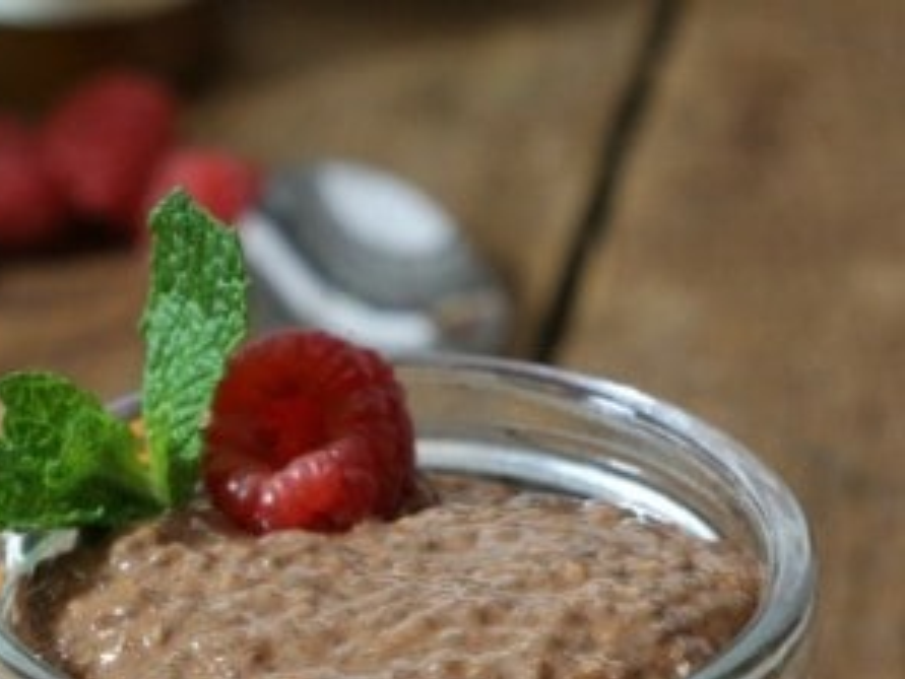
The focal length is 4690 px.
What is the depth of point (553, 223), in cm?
77.5
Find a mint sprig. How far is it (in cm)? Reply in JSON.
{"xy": [83, 433], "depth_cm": 46.1}
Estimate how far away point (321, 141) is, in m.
0.82
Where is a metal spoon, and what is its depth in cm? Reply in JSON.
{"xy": [370, 263], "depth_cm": 74.2}
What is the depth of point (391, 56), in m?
0.86
